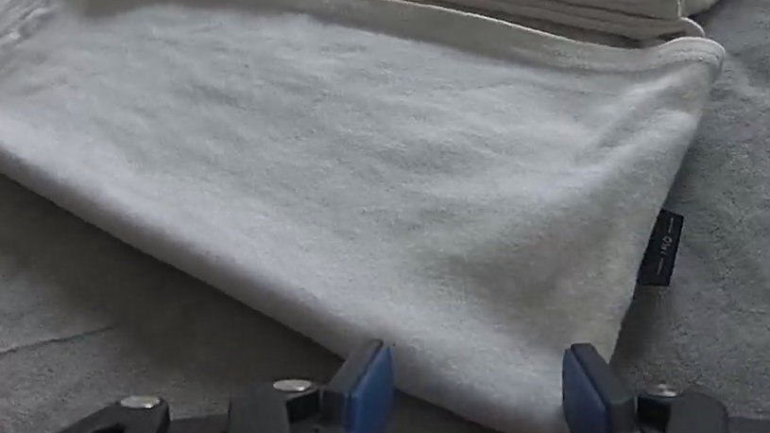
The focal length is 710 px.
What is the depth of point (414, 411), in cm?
17.5
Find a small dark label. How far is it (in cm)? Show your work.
Position in the image: (659, 257)
Opposite edges: (652, 286), (669, 211)
Size in pixels = √((669 − 652)² + (286 − 211)²) = 77 px
Real size ≈ 2.2 cm
Distance from the camera = focal length × real size ÷ size in pixels = 710 × 2.2 ÷ 77 = 20.3 cm
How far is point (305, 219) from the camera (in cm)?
21.6
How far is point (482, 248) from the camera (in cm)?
19.6
